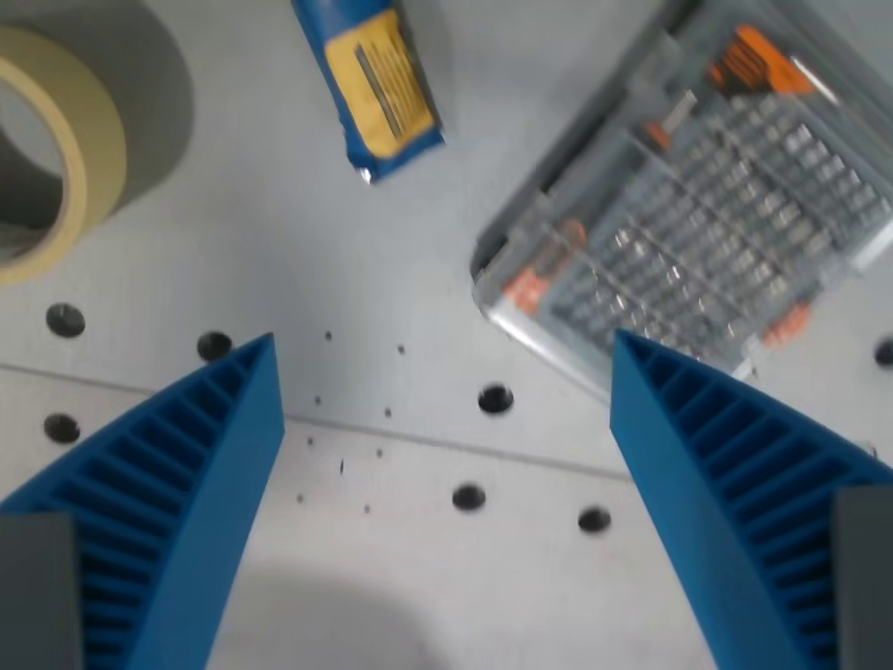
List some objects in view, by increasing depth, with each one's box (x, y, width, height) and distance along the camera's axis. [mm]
1. beige masking tape roll: [0, 27, 127, 259]; 330 mm
2. blue and yellow package: [293, 0, 149, 183]; 340 mm

